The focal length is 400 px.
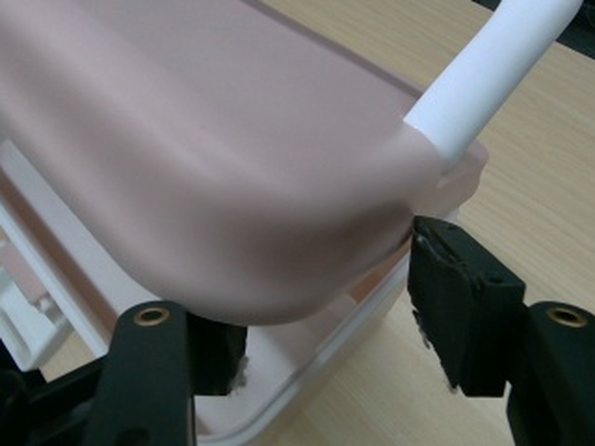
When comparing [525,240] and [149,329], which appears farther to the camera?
[525,240]

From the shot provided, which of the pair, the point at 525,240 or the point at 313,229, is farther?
the point at 525,240

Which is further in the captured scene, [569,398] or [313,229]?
[313,229]

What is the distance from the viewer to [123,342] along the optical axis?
0.209ft

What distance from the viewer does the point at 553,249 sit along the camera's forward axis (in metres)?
0.316

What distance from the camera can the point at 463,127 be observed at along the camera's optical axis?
4.10 inches

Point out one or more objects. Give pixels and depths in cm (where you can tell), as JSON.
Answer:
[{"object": "open box", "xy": [43, 251]}, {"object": "handle", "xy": [499, 64], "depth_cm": 10.1}, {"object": "curved lid", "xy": [183, 158], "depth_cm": 7.4}]

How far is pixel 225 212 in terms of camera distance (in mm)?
71

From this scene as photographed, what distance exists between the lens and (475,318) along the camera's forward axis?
0.239ft

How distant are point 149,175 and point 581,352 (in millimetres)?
79

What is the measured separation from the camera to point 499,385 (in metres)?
0.077

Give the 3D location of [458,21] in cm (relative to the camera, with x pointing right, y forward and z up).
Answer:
(19.4, 48.4, 24.3)

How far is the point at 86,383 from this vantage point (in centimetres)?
6.6

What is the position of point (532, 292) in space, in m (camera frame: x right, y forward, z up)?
(0.173, 0.296, -0.051)

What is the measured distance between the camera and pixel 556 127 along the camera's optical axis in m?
0.390

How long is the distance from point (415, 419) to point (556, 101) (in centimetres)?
35.2

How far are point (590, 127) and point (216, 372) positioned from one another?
45.0 centimetres
